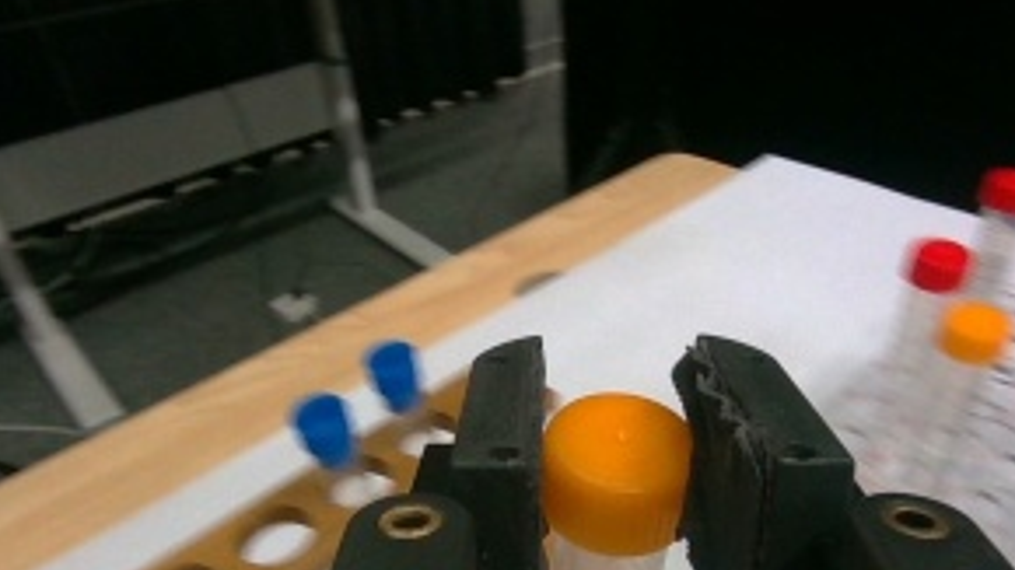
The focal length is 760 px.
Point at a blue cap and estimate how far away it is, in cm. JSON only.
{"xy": [320, 421], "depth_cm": 21.5}
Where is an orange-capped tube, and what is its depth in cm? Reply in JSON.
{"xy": [614, 459], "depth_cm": 8.6}
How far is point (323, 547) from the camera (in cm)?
22.5
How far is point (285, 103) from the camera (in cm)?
167.2
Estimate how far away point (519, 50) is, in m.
2.582
